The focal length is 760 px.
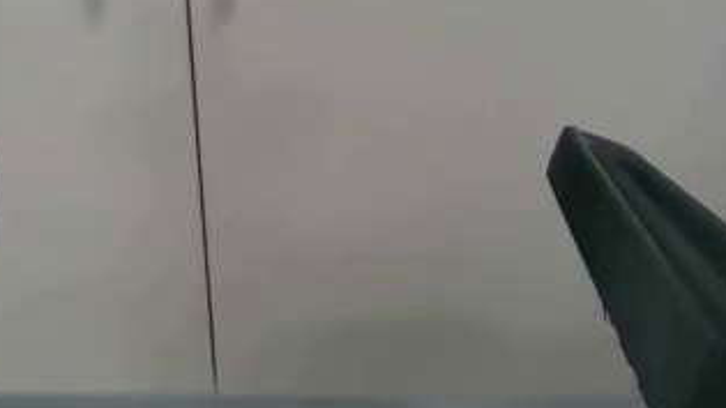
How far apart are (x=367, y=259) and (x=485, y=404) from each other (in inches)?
13.91

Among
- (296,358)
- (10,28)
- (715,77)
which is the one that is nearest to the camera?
(10,28)

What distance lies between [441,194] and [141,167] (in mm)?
229

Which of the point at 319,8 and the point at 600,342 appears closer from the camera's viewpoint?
the point at 319,8

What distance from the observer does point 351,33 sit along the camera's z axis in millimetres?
483

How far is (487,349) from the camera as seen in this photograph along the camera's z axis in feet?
2.421

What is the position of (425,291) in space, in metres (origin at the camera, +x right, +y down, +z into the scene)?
(0.051, 0.076, 0.669)

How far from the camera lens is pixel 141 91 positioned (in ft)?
1.604

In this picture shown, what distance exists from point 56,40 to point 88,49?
0.022 metres

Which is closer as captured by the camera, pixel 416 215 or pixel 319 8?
pixel 319 8

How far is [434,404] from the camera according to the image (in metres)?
0.887

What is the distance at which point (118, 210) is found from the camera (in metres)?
0.560

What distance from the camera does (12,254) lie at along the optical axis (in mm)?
576

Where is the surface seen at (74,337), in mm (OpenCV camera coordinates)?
(-266, 125, 655)

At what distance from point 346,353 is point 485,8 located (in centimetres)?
36.6

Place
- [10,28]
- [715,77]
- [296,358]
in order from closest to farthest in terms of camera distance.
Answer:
[10,28]
[715,77]
[296,358]

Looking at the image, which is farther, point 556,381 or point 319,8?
point 556,381

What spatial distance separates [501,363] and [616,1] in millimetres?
383

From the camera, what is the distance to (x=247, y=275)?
0.627 m

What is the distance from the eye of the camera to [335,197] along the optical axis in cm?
58.0

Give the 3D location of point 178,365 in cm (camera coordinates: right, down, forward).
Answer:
(-17.9, 15.7, 70.3)

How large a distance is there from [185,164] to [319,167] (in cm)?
9.9

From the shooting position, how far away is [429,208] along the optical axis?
600 millimetres
